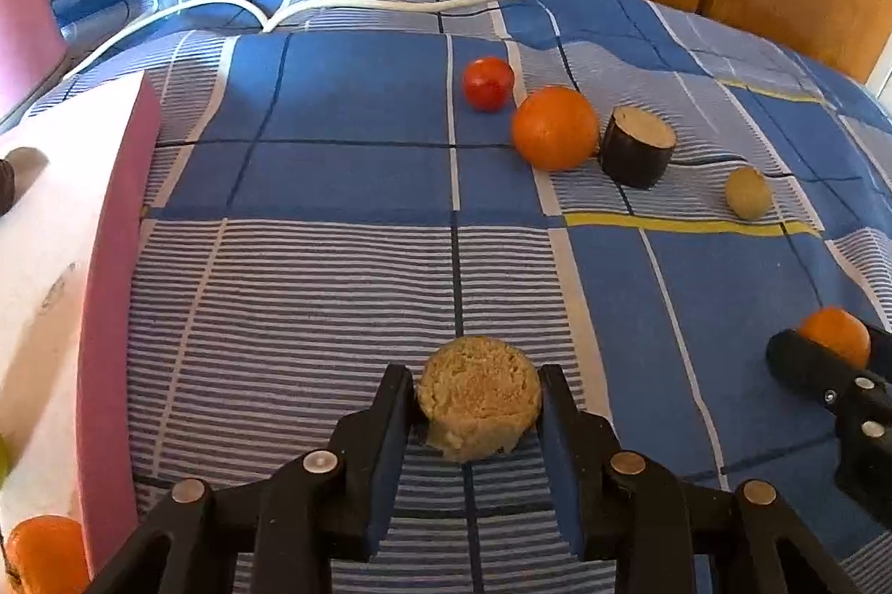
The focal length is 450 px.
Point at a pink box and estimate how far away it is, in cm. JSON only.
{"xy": [112, 262], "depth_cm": 11.5}
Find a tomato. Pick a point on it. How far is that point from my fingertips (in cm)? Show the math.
Where the fingertips would meet: at (470, 376), depth ≈ 13.1 cm
Tomato: at (488, 83), depth ≈ 20.9 cm
Ahead = object depth - fingertip depth = 20.9 - 13.1 = 7.8 cm
Right of the fingertips ≈ 0.9 cm
Down from the fingertips ≈ -12.2 cm
Distance = sqrt(ahead^2 + right^2 + down^2) = sqrt(7.8^2 + 0.9^2 + (-12.2)^2) = 14.5 cm
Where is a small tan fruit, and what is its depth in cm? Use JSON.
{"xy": [747, 193], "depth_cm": 18.5}
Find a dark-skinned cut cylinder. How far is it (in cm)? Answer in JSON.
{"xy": [638, 146], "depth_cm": 18.2}
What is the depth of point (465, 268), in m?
0.158
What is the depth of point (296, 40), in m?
0.221
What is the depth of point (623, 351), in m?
0.142
